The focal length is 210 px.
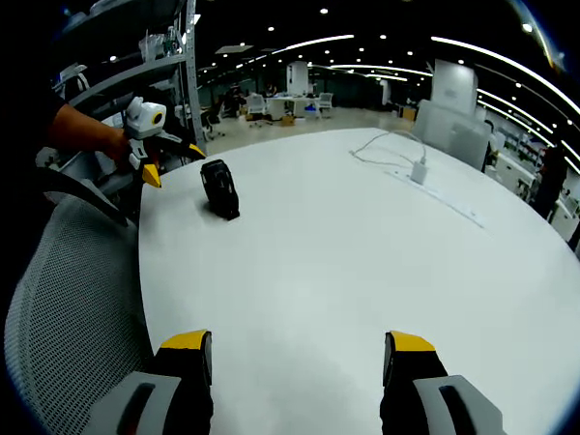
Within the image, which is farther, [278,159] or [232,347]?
[278,159]

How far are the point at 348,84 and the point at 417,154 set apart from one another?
18.203 feet

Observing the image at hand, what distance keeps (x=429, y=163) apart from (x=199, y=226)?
0.731 metres

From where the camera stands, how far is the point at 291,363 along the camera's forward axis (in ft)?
0.491

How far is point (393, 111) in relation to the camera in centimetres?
476.0

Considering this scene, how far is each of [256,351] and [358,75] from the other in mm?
6435

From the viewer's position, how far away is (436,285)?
20.5 cm

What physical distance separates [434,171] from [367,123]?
427.2 cm

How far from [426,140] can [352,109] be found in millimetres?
5085

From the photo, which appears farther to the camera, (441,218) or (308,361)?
(441,218)

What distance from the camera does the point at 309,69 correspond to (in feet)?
14.894

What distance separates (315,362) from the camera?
149 mm

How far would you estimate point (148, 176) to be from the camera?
26.9 cm

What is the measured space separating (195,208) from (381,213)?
13.50 inches

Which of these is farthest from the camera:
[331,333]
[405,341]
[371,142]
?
[371,142]

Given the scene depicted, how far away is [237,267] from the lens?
0.814ft

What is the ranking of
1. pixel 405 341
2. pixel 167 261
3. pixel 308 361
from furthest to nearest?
pixel 167 261
pixel 308 361
pixel 405 341

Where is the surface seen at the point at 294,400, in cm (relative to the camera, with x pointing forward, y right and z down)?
(12.0, 0.2, 15.2)

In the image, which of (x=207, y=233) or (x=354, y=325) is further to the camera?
(x=207, y=233)

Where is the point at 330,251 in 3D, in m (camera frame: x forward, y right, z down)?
(0.265, 0.053, 0.045)

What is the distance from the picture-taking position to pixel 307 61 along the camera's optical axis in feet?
14.538

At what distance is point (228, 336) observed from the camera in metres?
0.172

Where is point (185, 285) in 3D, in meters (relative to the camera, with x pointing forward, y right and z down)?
(0.223, -0.133, 0.083)
